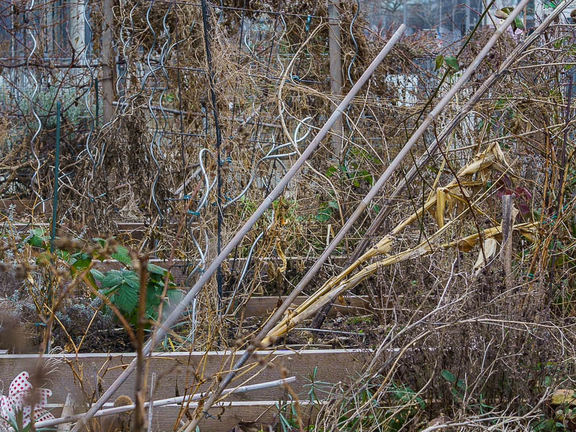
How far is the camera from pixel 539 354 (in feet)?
12.0

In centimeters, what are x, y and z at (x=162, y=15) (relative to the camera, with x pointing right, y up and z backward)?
(-96, 152, -754)

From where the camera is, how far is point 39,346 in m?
4.40

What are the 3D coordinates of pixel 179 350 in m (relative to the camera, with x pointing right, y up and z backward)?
(-0.46, -0.56, -4.19)

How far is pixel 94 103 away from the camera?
7605 mm

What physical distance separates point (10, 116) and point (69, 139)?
1.52 ft

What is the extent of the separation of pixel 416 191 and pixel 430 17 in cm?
3799

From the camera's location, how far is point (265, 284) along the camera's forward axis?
213 inches

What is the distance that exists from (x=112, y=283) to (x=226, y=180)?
241cm

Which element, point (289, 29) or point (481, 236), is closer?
point (481, 236)

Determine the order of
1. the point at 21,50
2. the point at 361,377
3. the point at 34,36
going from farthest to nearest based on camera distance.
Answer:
the point at 21,50, the point at 34,36, the point at 361,377

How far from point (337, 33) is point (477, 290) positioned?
4552 mm

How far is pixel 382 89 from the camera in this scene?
7091 millimetres

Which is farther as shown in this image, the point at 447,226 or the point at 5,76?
the point at 5,76

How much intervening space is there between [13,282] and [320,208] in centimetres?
253

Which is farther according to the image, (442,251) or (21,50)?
(21,50)

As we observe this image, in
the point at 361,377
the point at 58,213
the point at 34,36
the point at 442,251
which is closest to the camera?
the point at 361,377

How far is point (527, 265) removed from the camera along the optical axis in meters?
4.55

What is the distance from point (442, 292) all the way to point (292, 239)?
2.07 metres

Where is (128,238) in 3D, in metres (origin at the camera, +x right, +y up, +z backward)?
(-0.77, -0.11, -4.82)

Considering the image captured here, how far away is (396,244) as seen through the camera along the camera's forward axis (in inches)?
174

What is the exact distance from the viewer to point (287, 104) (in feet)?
25.2

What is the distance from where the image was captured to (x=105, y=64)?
735 cm
